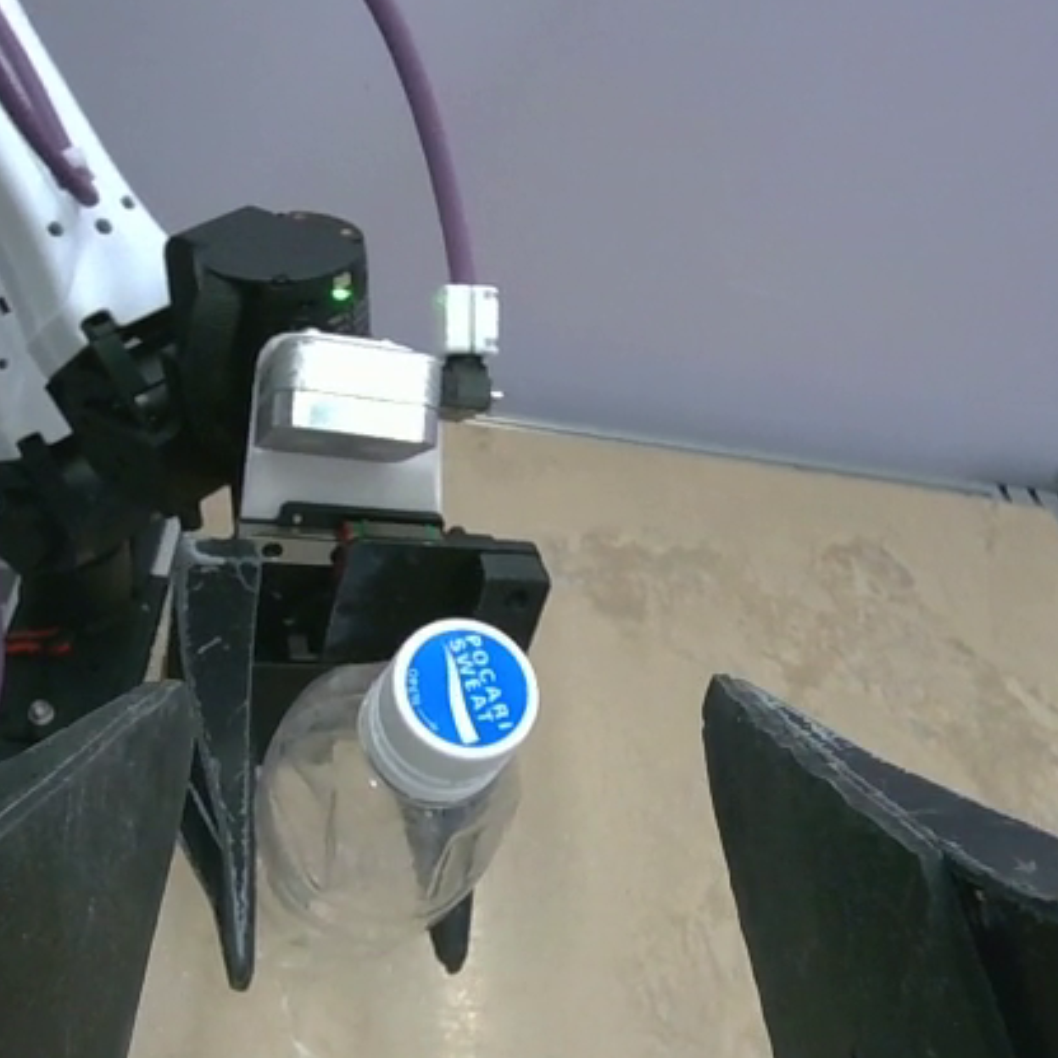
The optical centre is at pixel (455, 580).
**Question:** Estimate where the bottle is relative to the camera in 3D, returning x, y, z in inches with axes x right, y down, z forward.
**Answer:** (-0.6, 1.9, 8.3)

